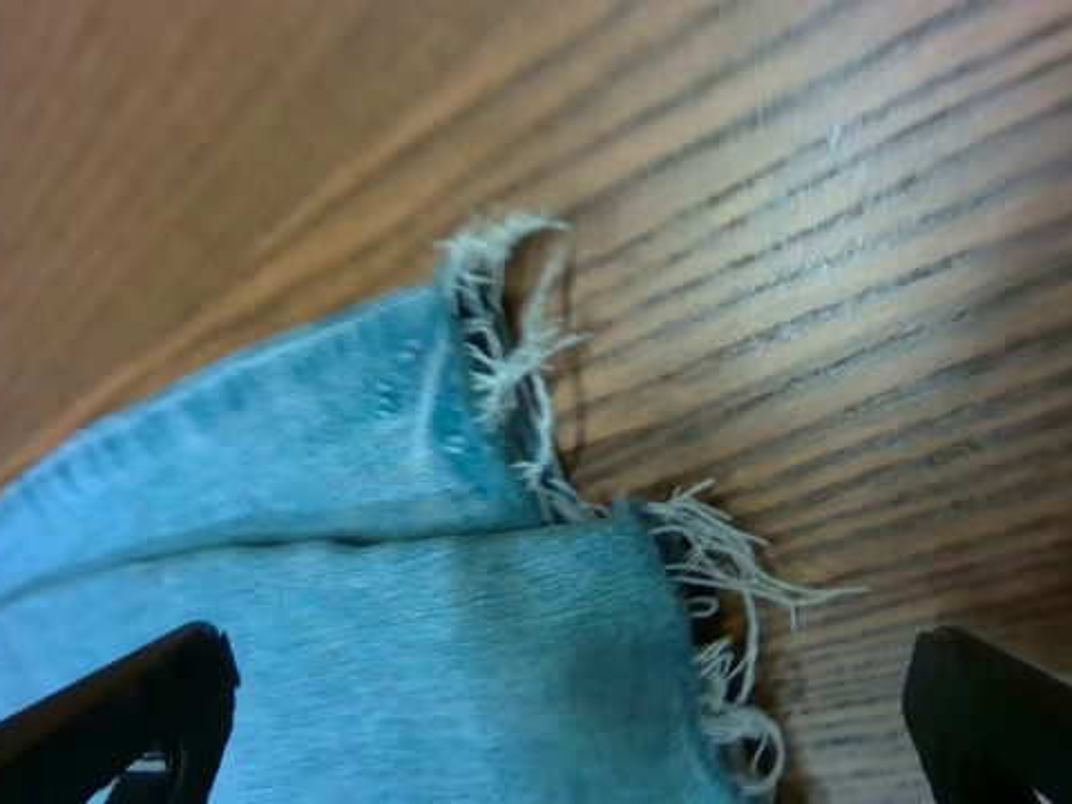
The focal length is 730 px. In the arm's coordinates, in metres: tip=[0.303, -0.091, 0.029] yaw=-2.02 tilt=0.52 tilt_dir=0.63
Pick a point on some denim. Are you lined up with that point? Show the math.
Denim: pixel (304, 503)
Spot straight below the gripper: (665, 562)
Error right in the picture ≈ -0.091 m
Error up in the picture ≈ -0.005 m, after correcting for the viewing angle (in raw pixels, the point is above the landing spot)
Picture right, in the arm's axes = (cos(yaw), sin(yaw)) = (cos(-2.02), sin(-2.02)) = (-0.434, -0.901)
Picture up, in the arm's axes = (-sin(yaw), cos(yaw)) = (0.901, -0.434)
Move = error right · picture right + error up · picture up = -0.091 · (-0.434, -0.901) + (-0.005) · (0.901, -0.434) = (0.035, 0.084) m
Target = tip + move = (0.303, -0.091) + (0.035, 0.084) = (0.338, -0.007) m
Distance to move = √(0.035² + 0.084²) = 0.091 m
Lined up (within 0.02 m)? 0.091 ≥ 0.02, so no
